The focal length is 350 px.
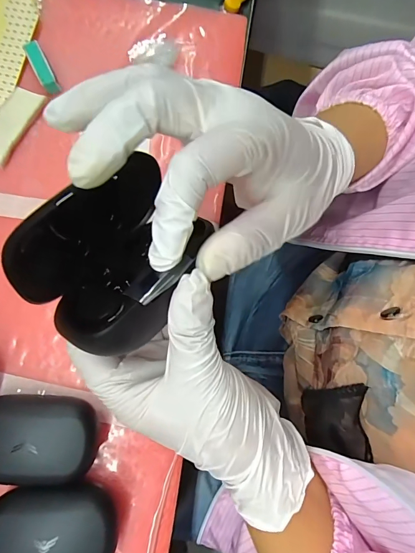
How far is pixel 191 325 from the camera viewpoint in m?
0.15

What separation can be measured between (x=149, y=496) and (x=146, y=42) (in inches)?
15.20

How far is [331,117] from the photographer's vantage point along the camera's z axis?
0.833 ft

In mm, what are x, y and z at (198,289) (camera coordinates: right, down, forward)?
(-4, 5, 144)

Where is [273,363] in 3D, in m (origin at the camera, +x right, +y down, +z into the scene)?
(0.063, 0.082, 0.334)

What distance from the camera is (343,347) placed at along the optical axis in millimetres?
218

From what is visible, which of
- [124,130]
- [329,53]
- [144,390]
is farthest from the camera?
[329,53]

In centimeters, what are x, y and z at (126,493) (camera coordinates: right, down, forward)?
(-6.1, 16.5, 26.8)

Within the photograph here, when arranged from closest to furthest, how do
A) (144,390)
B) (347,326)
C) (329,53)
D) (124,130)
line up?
(124,130), (144,390), (347,326), (329,53)

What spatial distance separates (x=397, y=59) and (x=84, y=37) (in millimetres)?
266

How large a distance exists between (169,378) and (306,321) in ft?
0.47

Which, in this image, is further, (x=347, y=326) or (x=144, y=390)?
(x=347, y=326)

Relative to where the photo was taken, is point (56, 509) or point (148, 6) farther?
point (148, 6)

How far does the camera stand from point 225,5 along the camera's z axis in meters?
0.34

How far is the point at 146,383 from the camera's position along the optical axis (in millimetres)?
177

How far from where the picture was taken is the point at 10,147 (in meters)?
0.29

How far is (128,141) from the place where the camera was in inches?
5.35

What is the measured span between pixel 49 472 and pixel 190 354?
0.515 feet

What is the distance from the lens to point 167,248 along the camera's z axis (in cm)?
14.6

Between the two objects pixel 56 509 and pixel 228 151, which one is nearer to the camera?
pixel 228 151

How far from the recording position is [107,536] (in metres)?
0.23

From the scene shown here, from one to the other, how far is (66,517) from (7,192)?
248 millimetres

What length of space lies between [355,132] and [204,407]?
0.22 metres
